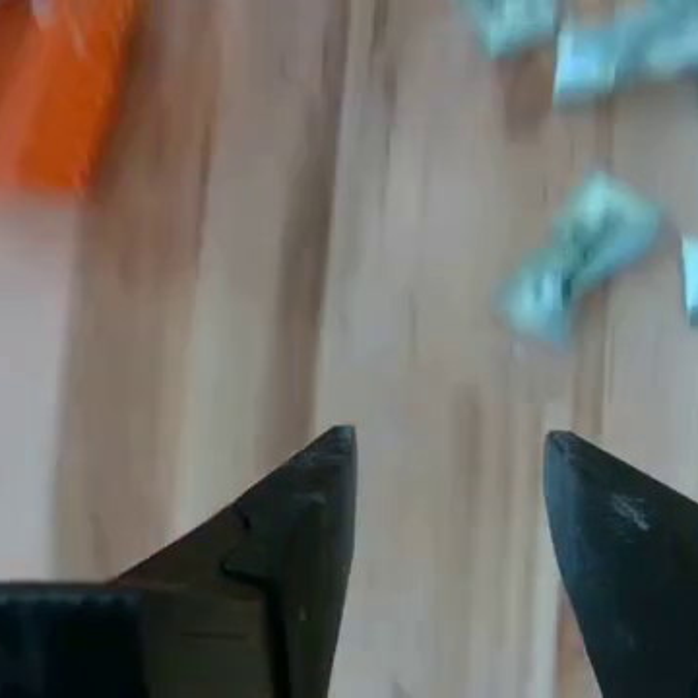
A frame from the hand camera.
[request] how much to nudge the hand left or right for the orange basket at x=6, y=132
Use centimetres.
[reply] Just about 11.9 cm to the left.
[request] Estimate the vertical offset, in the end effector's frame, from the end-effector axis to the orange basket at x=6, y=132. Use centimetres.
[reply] The gripper should go 5.4 cm up.
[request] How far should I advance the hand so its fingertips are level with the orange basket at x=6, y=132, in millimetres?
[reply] 85 mm or so.
